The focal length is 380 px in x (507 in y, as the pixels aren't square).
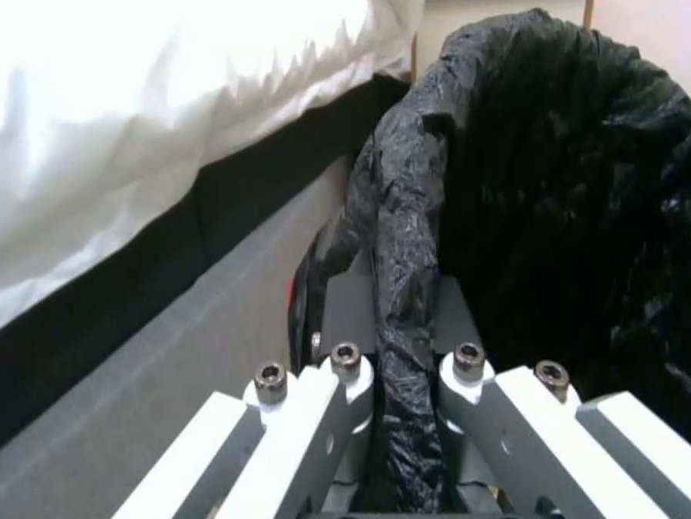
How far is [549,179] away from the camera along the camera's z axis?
18.8 centimetres

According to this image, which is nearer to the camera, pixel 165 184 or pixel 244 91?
pixel 165 184

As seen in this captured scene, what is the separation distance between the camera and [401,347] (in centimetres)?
9.4

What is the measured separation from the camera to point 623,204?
192mm

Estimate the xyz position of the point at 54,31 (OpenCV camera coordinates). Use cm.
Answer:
(-20.0, -11.8, 26.2)

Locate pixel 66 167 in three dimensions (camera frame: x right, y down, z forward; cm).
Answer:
(-20.1, -5.0, 27.4)

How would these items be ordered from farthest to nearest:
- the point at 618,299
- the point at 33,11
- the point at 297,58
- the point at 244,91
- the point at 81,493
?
1. the point at 297,58
2. the point at 244,91
3. the point at 81,493
4. the point at 33,11
5. the point at 618,299

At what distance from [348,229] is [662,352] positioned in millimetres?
190

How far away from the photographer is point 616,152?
181mm

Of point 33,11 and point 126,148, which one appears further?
point 126,148

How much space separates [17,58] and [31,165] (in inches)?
1.98

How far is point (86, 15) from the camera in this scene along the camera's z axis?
0.918ft

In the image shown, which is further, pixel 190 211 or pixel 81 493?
pixel 190 211

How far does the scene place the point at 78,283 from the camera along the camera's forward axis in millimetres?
341

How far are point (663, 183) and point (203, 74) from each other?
367 mm

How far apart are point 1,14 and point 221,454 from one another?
0.942 feet

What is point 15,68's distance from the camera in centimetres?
24.3

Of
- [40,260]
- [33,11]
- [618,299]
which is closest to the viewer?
[618,299]

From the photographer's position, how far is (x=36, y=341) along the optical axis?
318mm

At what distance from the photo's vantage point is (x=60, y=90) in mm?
264

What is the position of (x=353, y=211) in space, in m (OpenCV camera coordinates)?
(0.003, -0.014, 0.141)

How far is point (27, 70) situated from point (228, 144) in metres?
0.218

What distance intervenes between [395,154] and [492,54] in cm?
5.4
